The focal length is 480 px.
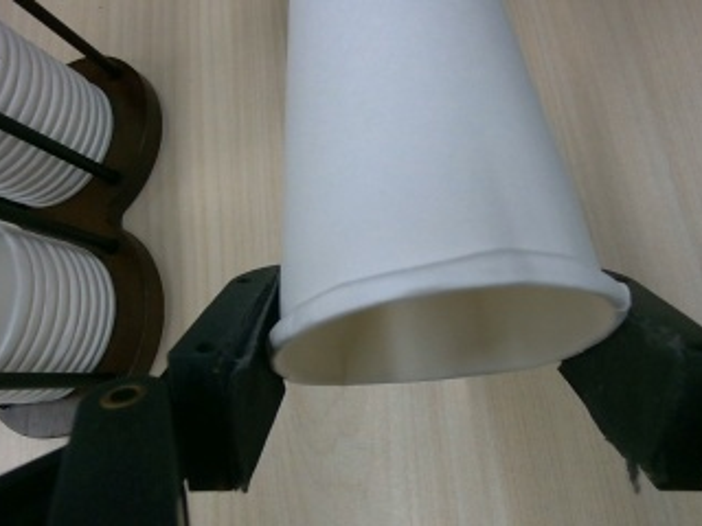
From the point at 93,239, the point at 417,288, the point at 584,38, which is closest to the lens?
the point at 417,288

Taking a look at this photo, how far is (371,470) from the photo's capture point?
18.1cm

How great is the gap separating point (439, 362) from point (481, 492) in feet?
0.309

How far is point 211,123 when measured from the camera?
0.252m

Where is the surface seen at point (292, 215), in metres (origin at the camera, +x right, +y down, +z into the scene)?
(-0.009, -0.007, 0.072)

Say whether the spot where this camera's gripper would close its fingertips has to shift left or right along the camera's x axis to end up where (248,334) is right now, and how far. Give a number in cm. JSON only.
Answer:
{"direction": "left", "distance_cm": 3.5}

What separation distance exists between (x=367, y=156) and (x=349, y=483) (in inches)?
6.08

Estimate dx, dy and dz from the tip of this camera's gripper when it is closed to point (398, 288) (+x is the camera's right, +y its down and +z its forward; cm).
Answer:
(-1.4, -0.4, -5.5)

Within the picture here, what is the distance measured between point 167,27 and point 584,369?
29.1 cm

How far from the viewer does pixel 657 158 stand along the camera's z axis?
0.555 feet

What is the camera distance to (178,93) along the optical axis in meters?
0.265

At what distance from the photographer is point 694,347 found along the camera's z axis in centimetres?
6.1

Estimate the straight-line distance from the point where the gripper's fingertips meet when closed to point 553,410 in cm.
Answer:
8.6

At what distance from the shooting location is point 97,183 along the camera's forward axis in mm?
253

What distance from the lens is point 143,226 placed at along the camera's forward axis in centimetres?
25.2

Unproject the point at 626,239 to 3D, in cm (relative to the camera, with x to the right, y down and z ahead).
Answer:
(10.1, -0.8, 16.7)

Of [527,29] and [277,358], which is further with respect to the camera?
[527,29]

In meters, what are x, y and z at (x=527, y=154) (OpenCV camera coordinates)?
(0.025, -0.015, 0.064)

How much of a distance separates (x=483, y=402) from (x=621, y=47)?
6.02 inches

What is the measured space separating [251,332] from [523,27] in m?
0.194

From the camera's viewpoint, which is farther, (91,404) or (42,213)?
(42,213)

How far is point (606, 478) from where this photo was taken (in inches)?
5.95

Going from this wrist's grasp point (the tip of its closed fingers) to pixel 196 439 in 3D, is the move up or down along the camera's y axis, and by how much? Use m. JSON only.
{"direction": "down", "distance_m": 0.019}

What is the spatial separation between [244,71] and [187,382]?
22.1 cm

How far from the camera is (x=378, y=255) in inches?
2.31

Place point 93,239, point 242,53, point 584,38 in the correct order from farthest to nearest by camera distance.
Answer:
point 242,53 > point 93,239 > point 584,38

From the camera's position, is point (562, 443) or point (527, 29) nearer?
point (562, 443)
